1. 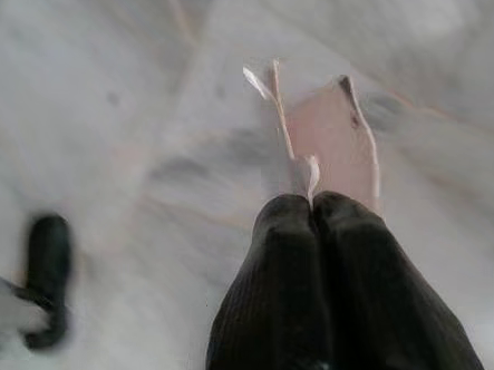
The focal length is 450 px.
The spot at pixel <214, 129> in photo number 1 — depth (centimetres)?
approx. 66.5cm
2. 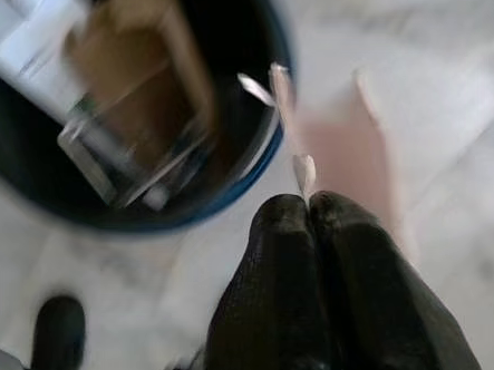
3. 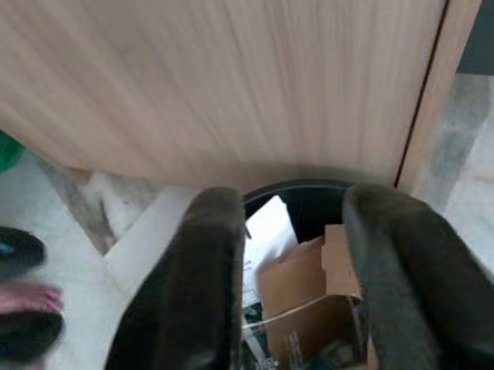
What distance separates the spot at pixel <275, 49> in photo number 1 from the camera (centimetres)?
approx. 67.5cm
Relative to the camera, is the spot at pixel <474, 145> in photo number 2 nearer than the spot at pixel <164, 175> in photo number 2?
no
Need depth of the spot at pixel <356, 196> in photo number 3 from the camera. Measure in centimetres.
approx. 10.0cm
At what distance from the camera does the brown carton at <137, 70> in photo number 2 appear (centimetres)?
approx. 49.6cm
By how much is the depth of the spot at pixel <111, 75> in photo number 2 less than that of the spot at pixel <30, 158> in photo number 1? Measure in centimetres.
19.7cm
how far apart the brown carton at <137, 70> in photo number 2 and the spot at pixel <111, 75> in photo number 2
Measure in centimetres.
approx. 3.2cm
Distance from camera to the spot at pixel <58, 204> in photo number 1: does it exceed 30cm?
yes
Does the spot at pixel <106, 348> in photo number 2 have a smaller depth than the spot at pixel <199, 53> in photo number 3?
no
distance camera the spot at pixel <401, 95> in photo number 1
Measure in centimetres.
approx. 67.4cm
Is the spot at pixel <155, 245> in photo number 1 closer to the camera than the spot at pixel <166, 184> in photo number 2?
no
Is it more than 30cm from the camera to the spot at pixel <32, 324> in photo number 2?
yes
